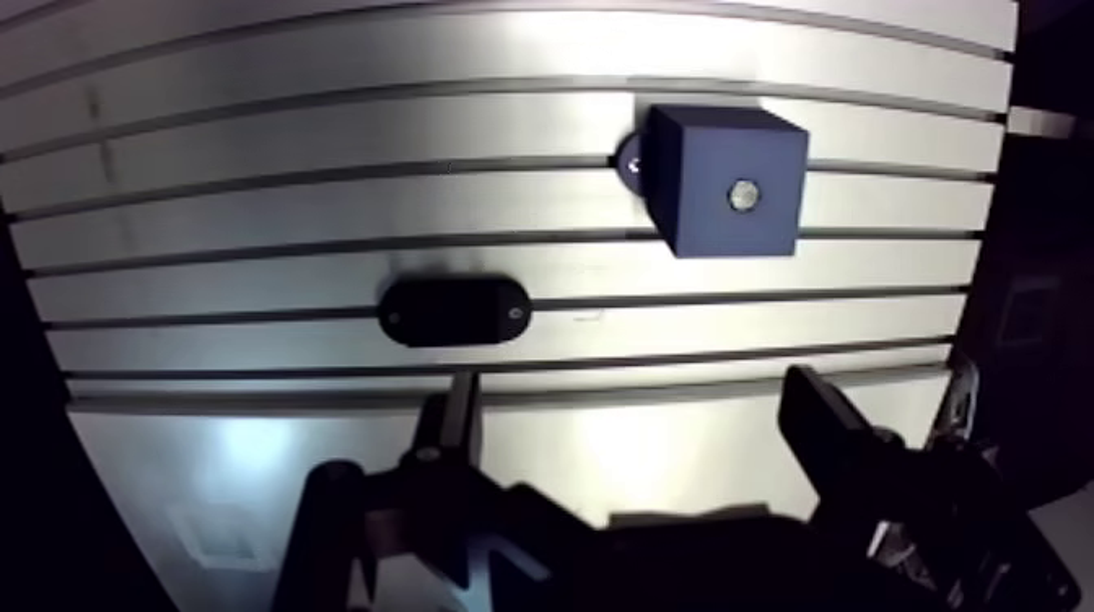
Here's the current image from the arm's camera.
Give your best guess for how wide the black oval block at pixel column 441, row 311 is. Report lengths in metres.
0.04 metres
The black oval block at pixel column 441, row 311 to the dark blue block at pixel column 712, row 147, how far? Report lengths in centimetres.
20 centimetres
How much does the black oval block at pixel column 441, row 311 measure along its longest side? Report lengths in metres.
0.10 metres
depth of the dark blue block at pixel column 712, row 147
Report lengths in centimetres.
31 centimetres
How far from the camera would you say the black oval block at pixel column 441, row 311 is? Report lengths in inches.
16 inches
